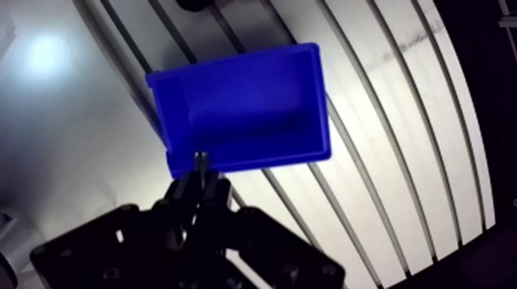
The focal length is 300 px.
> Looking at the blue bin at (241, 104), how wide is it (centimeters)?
roughly 10.0 centimeters
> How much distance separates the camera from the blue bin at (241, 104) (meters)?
It's about 0.319 meters away.
